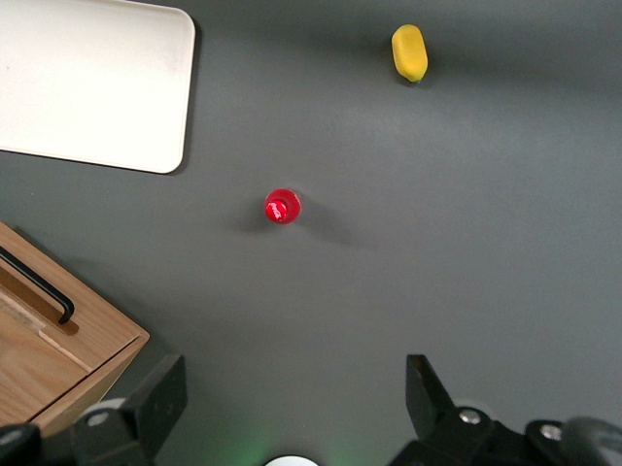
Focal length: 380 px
Point (388,398) is how far from the cream rectangular tray at (92,83) in inches? Round it. Number only. 30
How far is it from point (384,107) over to point (334,304) in inches? Round it. Number only. 14
In the actual world, point (92,51) is how far from point (360,331) in inches? Round it. Number only. 26
The cream rectangular tray at (92,83) is how far from the camera in inches? Round it. Number only. 25
Could you estimate how far point (360,331) is from the camera in inches? Round it. Number only. 27
